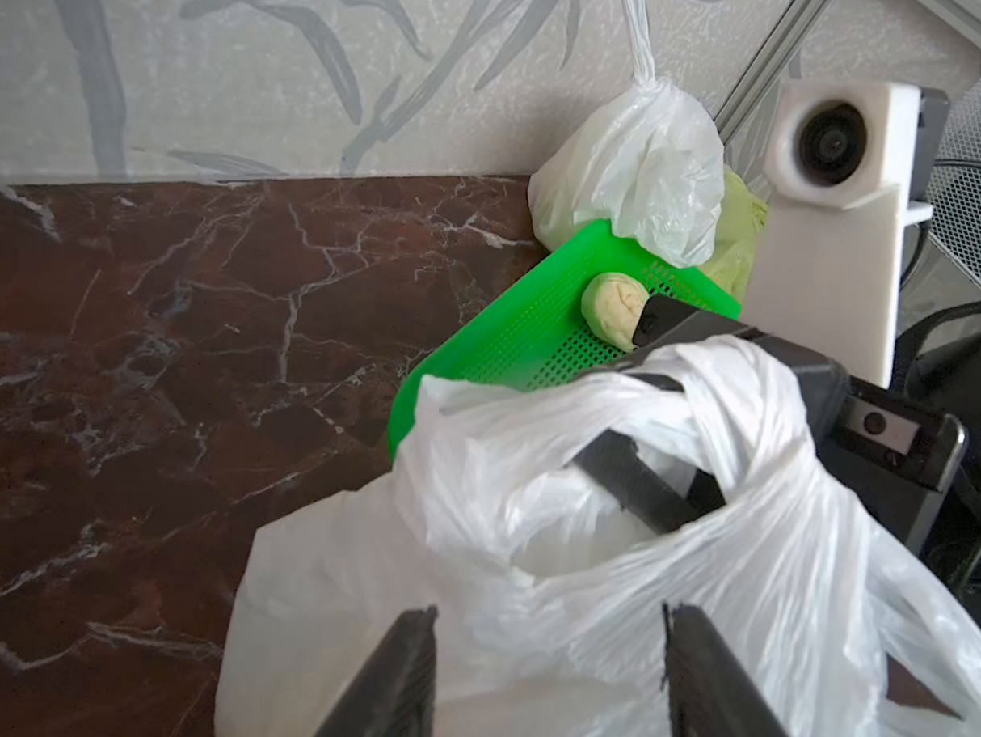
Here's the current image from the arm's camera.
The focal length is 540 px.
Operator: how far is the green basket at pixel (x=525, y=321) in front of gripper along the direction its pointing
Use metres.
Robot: The green basket at pixel (x=525, y=321) is 0.348 m ahead.
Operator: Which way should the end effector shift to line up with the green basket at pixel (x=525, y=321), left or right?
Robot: Looks like left.
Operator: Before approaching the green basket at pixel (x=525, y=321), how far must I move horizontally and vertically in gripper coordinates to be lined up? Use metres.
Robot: The sideways and vertical offset from the gripper's axis to the green basket at pixel (x=525, y=321) is 0.022 m left and 0.115 m down.
